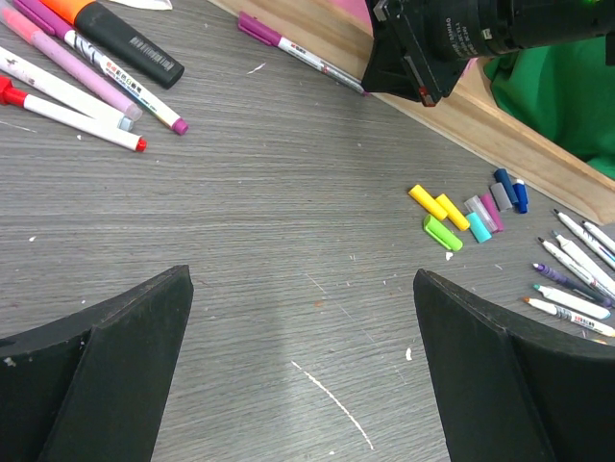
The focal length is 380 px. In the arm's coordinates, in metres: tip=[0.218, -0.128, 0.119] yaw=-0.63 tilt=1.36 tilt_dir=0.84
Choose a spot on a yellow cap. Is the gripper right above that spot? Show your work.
Yellow cap: pixel (419, 194)
Going straight down, the gripper lands at: (230, 327)
Gap right in the image: about 0.161 m
Gap up in the image: about 0.134 m
Image right, in the arm's axes = (cos(yaw), sin(yaw)) = (cos(-0.63), sin(-0.63)) = (0.808, -0.589)
Image up, in the arm's axes = (-sin(yaw), cos(yaw)) = (0.589, 0.808)
Move = gap right * image right + gap up * image up = 0.161 * (0.808, -0.589) + 0.134 * (0.589, 0.808) = (0.209, 0.013) m
Target = tip + move = (0.218, -0.128) + (0.209, 0.013) = (0.427, -0.115) m
Length of the move = sqrt(0.209^2 + 0.013^2) = 0.209 m
Lined up (within 0.02 m)? 0.209 >= 0.02, so no
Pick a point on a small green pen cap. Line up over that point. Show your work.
Small green pen cap: pixel (434, 228)
Going straight down, the gripper lands at: (230, 327)
Gap right in the image: about 0.175 m
Gap up in the image: about 0.103 m
Image right, in the arm's axes = (cos(yaw), sin(yaw)) = (cos(-0.63), sin(-0.63)) = (0.808, -0.589)
Image up, in the arm's axes = (-sin(yaw), cos(yaw)) = (0.589, 0.808)
Move = gap right * image right + gap up * image up = 0.175 * (0.808, -0.589) + 0.103 * (0.589, 0.808) = (0.202, -0.020) m
Target = tip + move = (0.218, -0.128) + (0.202, -0.020) = (0.420, -0.148) m
Length of the move = sqrt(0.202^2 + (-0.020)^2) = 0.203 m
Lined up to begin with (within 0.02 m)? 0.203 >= 0.02, so no
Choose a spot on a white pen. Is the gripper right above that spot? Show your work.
White pen: pixel (552, 294)
Going straight down, the gripper lands at: (230, 327)
Gap right in the image: about 0.324 m
Gap up in the image: about 0.062 m
Image right, in the arm's axes = (cos(yaw), sin(yaw)) = (cos(-0.63), sin(-0.63)) = (0.808, -0.589)
Image up, in the arm's axes = (-sin(yaw), cos(yaw)) = (0.589, 0.808)
Move = gap right * image right + gap up * image up = 0.324 * (0.808, -0.589) + 0.062 * (0.589, 0.808) = (0.298, -0.141) m
Target = tip + move = (0.218, -0.128) + (0.298, -0.141) = (0.516, -0.269) m
Length of the move = sqrt(0.298^2 + (-0.141)^2) = 0.330 m
Lined up (within 0.02 m)? 0.330 >= 0.02, so no
